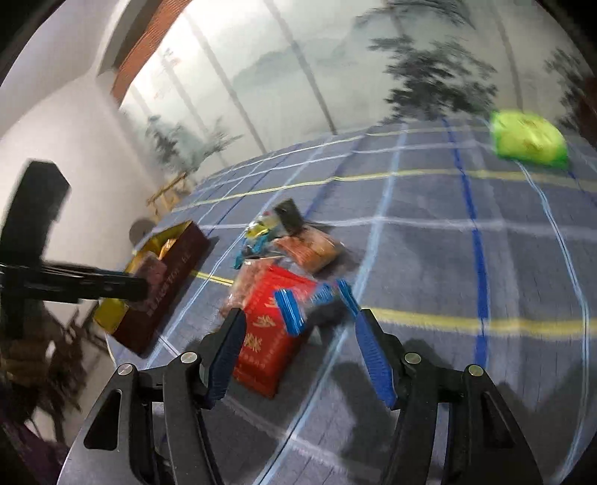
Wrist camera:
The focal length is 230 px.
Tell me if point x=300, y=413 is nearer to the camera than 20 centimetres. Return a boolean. True
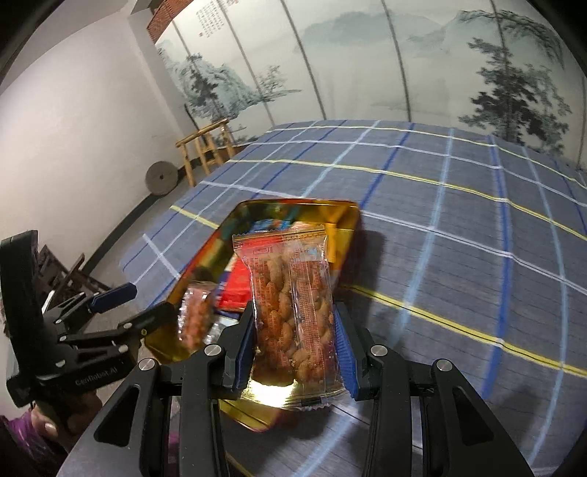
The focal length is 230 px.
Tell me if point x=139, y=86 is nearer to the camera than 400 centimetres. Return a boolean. True
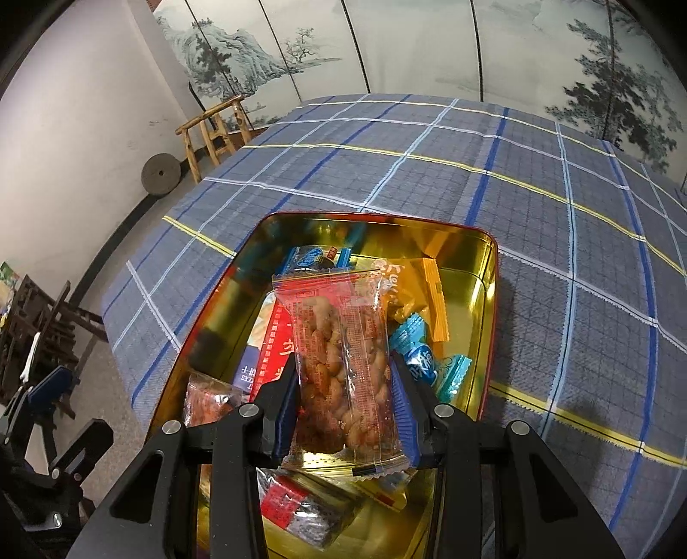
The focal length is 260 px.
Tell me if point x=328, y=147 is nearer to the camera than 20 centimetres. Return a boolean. False
